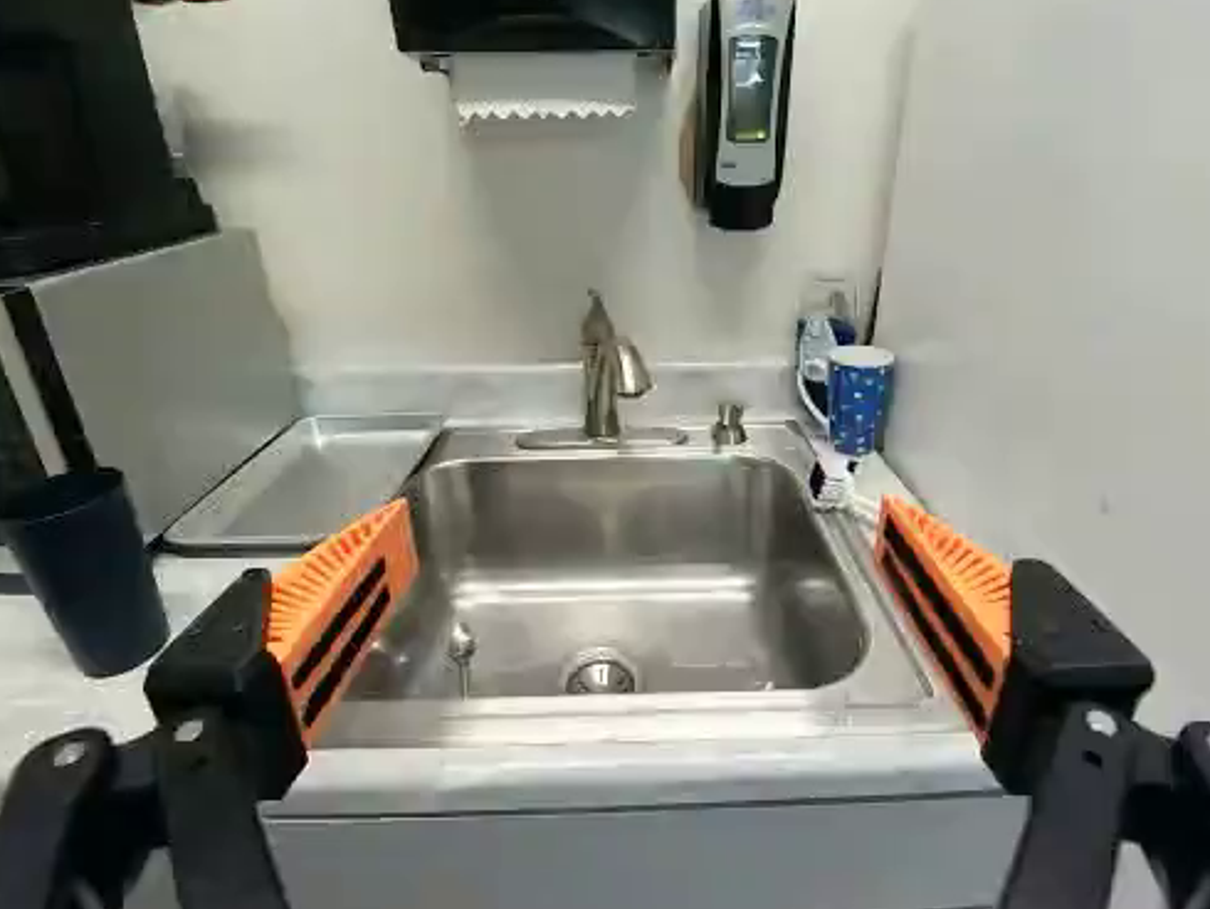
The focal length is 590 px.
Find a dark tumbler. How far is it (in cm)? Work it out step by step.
Position in the image: (87, 566)
Edge pixels: (50, 476), (125, 670)
Span in the image = sqrt((125 - 50)^2 + (670 - 476)^2) = 208 px
Real span: about 18.2 cm
Depth = focal length * real span / span in the image = 590 * 18.2 / 208 = 51.6 cm
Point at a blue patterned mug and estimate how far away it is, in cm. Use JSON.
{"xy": [858, 403], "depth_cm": 80.7}
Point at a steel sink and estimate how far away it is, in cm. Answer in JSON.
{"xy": [621, 576], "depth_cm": 88.6}
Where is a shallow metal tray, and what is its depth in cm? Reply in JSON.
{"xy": [309, 487], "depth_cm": 78.3}
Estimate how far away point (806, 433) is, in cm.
90.7
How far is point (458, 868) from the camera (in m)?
0.457
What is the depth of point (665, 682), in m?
0.753
